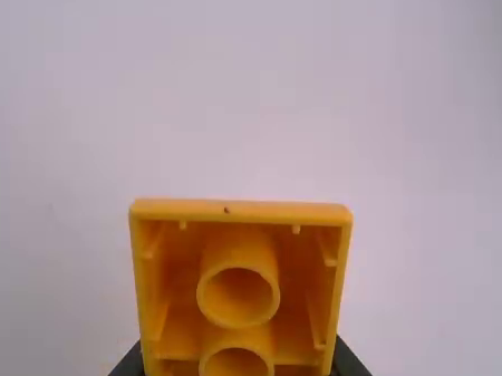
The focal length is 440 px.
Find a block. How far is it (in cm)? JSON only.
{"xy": [240, 278], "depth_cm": 7.6}
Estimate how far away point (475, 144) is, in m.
0.312
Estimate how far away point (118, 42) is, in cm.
27.1
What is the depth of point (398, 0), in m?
0.329
